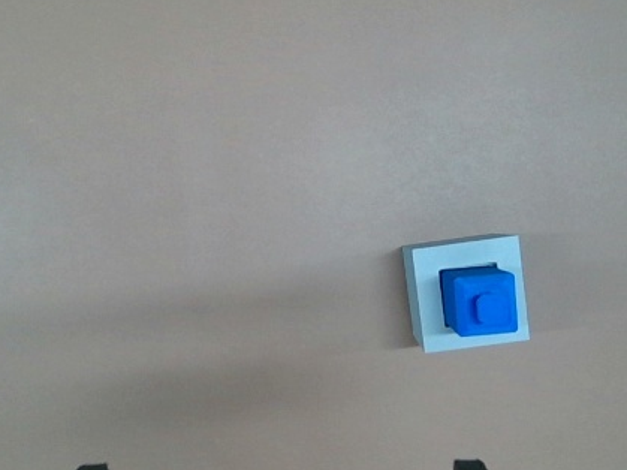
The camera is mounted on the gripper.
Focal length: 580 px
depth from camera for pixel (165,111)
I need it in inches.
Approx. 22.3 in

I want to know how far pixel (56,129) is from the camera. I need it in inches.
Approx. 22.5 in

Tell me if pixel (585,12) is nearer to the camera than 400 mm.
No

